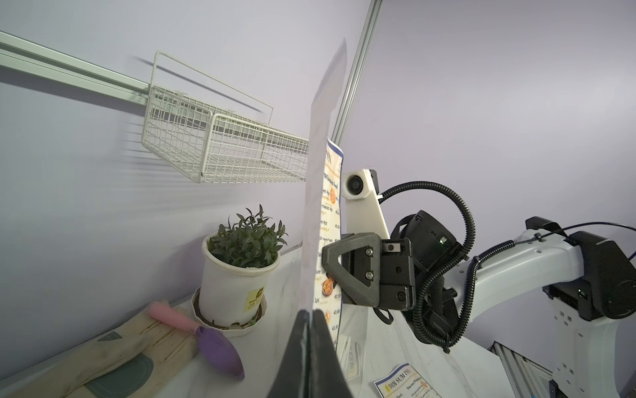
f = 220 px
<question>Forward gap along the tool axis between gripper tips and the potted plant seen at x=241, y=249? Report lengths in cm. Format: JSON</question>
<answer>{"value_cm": 28.9}</answer>
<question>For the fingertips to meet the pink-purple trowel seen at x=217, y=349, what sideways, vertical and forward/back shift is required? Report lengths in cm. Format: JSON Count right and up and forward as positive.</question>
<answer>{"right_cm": -16.5, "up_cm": -30.7, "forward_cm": 17.1}</answer>
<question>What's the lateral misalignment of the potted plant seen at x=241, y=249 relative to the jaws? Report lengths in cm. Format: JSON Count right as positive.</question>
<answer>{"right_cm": -14.1}</answer>
